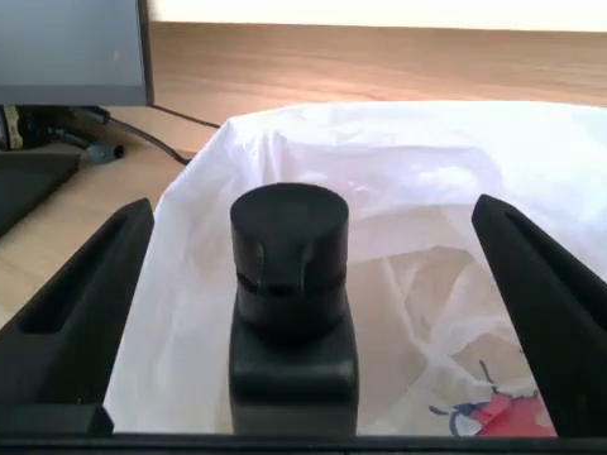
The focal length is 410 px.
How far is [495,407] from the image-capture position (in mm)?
225

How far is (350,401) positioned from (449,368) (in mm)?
153

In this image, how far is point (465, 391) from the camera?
0.235 meters

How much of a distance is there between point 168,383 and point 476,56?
0.334m

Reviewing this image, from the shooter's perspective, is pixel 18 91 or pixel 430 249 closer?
pixel 430 249

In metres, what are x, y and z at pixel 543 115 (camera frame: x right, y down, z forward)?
(0.106, -0.050, 0.190)

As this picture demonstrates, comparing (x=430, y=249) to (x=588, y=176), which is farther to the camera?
(x=430, y=249)

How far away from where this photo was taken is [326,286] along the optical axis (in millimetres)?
121

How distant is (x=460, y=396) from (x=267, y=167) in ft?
0.533

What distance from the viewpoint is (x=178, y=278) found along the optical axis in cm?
18.3

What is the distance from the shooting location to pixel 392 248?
271 millimetres

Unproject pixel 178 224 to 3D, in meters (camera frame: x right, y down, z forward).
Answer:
(-0.054, -0.001, 0.180)

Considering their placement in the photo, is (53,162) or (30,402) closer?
(30,402)

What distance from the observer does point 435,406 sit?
0.228 m

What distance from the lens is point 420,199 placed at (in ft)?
0.740

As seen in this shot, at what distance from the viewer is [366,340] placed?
260 mm

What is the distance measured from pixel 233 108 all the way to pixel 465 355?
332mm

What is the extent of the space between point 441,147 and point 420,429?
0.143m

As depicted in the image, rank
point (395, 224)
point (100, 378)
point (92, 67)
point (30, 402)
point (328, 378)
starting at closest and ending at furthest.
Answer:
1. point (30, 402)
2. point (100, 378)
3. point (328, 378)
4. point (395, 224)
5. point (92, 67)

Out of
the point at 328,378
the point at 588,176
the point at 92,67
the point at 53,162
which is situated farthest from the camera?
the point at 53,162

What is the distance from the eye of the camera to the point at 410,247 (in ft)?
0.882

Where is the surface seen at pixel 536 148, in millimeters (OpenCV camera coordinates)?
(107, -36, 195)

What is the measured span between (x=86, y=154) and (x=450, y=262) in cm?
44.9
